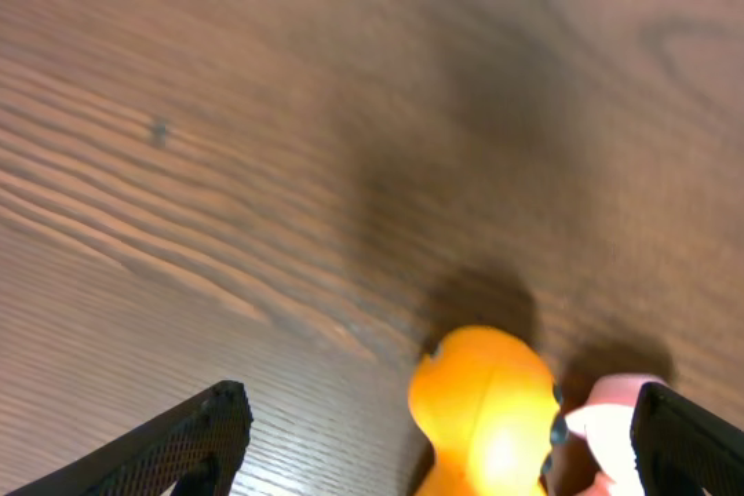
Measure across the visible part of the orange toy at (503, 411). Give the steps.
Actual size ≈ 6.6 cm
Edge pixels: (411, 411), (558, 411)
Size in pixels = 558 - 411 = 147 px
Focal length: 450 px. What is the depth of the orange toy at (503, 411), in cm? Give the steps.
Distance from the camera = focal length · actual size / size in pixels = 450 · 6.6 / 147 = 20.2 cm
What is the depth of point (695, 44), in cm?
29.2
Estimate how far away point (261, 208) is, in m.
0.24
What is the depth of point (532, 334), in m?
0.25
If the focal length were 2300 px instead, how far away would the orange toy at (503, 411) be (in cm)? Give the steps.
Distance from the camera = focal length · actual size / size in pixels = 2300 · 6.6 / 147 = 103.3 cm
